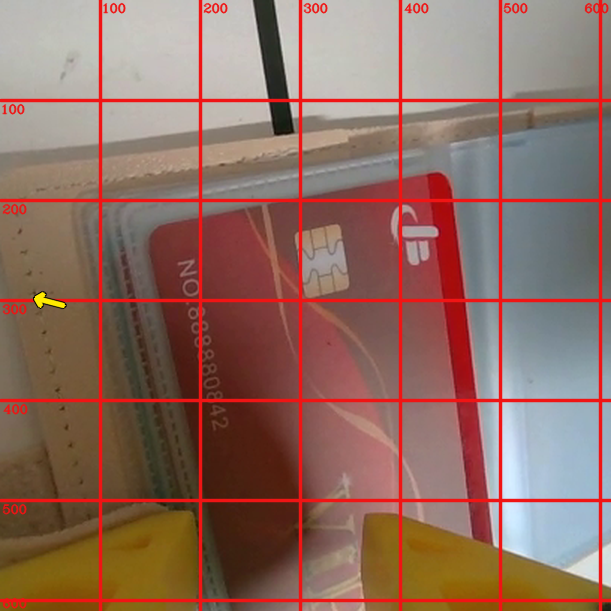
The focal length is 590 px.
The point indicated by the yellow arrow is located 0.052 meters from the end effector's fingertips.
